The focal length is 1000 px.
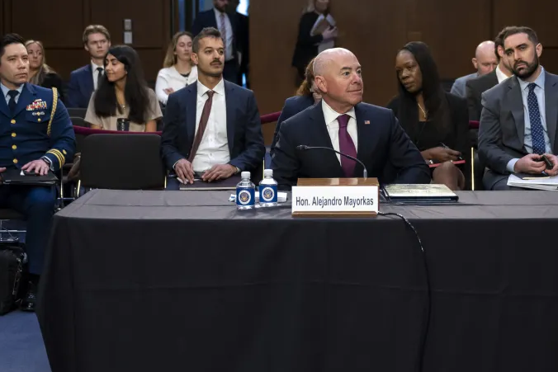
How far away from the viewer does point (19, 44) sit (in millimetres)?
5483

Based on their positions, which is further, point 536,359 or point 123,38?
point 123,38

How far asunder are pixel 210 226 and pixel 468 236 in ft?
2.67

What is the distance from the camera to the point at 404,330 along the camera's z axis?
3.19 meters

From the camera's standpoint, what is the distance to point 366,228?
3.16 meters

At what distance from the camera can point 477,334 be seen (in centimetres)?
318

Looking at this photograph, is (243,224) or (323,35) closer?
(243,224)

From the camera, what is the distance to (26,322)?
16.0 ft

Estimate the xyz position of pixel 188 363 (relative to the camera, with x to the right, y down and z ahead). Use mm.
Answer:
(-288, 567, 3258)

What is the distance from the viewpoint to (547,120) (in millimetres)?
5059

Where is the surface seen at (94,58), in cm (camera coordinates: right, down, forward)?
(-146, -101, 801)

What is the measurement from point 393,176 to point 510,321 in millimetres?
1265

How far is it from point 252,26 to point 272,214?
362 inches

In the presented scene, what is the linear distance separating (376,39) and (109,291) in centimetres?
931

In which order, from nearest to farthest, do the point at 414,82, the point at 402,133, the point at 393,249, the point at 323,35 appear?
the point at 393,249, the point at 402,133, the point at 414,82, the point at 323,35

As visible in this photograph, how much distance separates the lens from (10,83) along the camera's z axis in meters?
5.38

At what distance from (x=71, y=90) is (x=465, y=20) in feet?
19.3

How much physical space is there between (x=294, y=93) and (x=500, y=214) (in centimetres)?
895

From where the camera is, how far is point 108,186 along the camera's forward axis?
5.62m

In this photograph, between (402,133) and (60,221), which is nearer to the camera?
(60,221)

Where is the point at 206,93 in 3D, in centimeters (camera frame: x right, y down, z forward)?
(-39, -50, 547)

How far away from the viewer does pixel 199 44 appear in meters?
5.37

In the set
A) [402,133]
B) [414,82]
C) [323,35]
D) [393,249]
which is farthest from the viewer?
[323,35]
